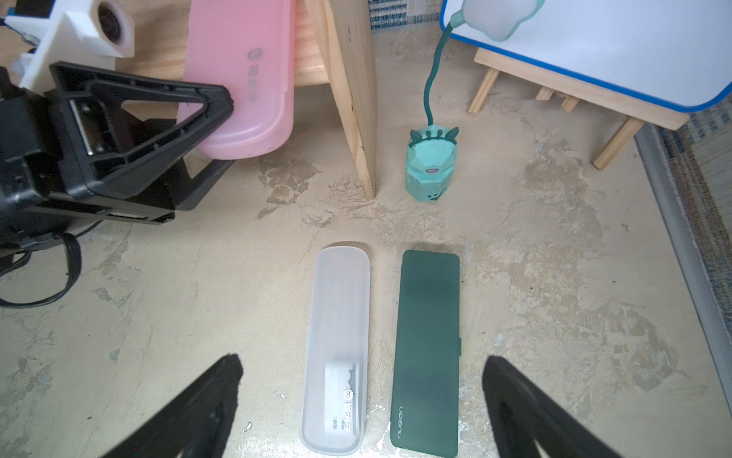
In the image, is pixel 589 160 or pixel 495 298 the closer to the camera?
pixel 495 298

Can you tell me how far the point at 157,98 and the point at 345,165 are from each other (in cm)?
27.3

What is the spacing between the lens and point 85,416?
13.59 inches

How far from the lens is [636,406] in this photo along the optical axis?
271 millimetres

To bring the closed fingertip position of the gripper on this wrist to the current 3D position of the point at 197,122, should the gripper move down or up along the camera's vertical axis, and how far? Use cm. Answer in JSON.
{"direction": "up", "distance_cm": 10.9}

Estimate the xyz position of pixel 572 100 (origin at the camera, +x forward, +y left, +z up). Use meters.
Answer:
(0.319, -0.262, 0.146)

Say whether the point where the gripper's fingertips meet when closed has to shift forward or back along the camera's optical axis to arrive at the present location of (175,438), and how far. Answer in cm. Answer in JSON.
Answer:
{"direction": "back", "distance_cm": 3.0}

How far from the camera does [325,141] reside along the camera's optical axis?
429 mm

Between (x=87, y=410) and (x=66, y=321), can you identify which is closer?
(x=87, y=410)

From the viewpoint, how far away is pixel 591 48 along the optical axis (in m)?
0.279

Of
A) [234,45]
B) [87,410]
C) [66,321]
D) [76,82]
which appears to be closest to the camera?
[76,82]

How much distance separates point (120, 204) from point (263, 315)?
9.22 inches

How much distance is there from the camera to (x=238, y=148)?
16.7 cm

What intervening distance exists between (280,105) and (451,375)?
0.298m

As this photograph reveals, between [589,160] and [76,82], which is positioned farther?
[589,160]

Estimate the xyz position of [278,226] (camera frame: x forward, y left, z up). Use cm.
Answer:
(39.2, 12.7, 0.1)

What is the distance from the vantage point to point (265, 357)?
0.336 m

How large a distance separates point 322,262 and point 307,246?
3.9 cm

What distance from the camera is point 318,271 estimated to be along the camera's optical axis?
35.4 centimetres

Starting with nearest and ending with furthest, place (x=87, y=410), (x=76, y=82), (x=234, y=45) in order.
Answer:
(x=76, y=82) < (x=234, y=45) < (x=87, y=410)

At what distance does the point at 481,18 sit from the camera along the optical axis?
0.174 metres

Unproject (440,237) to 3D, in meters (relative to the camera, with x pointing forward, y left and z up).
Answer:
(0.353, -0.108, -0.013)

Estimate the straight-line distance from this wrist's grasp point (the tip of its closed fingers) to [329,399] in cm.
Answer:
26.1

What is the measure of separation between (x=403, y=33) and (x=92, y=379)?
71.4 centimetres

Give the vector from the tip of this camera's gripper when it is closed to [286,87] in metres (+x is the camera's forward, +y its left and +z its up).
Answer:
(0.071, 0.049, 0.135)

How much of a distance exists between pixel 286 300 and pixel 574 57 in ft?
1.463

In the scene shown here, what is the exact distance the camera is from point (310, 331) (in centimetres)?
33.4
